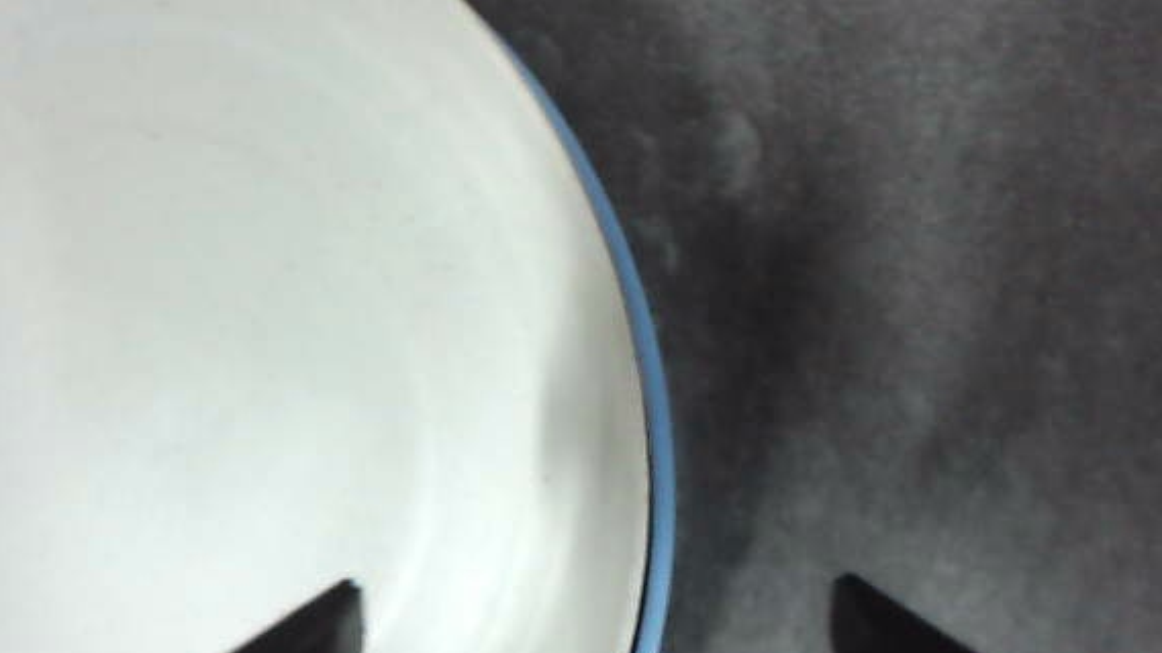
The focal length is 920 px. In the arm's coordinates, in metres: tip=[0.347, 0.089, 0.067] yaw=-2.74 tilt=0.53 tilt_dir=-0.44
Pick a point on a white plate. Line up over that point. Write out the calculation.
White plate: pixel (280, 333)
Where the gripper would land: (636, 587)
Gap right in the image ≈ -0.078 m
Gap up in the image ≈ 0.040 m
Image right, in the arm's axes = (cos(yaw), sin(yaw)) = (cos(-2.74), sin(-2.74)) = (-0.920, -0.391)
Image up, in the arm's axes = (-sin(yaw), cos(yaw)) = (0.391, -0.920)
Move = gap right * image right + gap up * image up = -0.078 * (-0.920, -0.391) + 0.040 * (0.391, -0.920) = (0.087, -0.006) m
New position = tip + move = (0.347, 0.089) + (0.087, -0.006) = (0.434, 0.083) m
Length of the move = sqrt(0.087^2 + (-0.006)^2) = 0.087 m
Lined up to begin with (within 0.02 m)? 0.087 >= 0.02, so no
